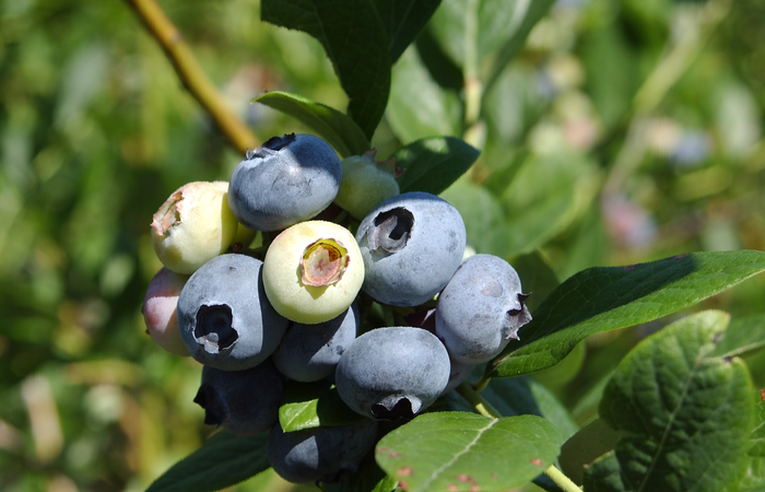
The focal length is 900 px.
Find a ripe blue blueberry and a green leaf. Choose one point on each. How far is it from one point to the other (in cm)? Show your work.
Ripe blue blueberry: pixel (228, 314), depth ≈ 12.0 cm
Green leaf: pixel (320, 120), depth ≈ 13.6 cm
Difference across the image ≈ 3.0 cm
Depth difference = 13.6 − 12.0 = 1.6 cm
Straight-line distance = √(difference across the image² + depth difference²) = √(3.0² + 1.6²) = 3.4 cm
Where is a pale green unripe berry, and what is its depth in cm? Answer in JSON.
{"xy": [313, 271], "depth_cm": 11.7}
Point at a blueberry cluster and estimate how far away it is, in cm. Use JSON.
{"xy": [324, 297], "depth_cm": 11.7}
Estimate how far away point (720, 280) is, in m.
0.116
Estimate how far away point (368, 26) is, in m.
0.139
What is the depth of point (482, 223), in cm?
18.0
